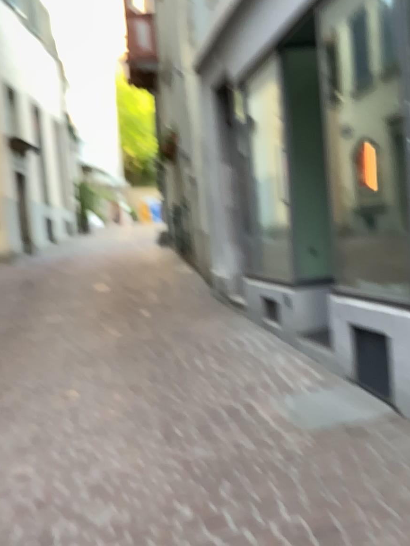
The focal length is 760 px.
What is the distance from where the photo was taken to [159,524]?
124 inches

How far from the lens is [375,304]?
14.4ft

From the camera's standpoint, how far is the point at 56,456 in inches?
164

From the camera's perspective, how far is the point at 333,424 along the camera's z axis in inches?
160

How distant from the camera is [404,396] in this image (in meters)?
4.02

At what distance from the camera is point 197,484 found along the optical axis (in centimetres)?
349

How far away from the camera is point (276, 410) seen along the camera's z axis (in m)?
4.47

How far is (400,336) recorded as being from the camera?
3.99 metres

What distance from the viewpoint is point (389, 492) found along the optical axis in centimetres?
311
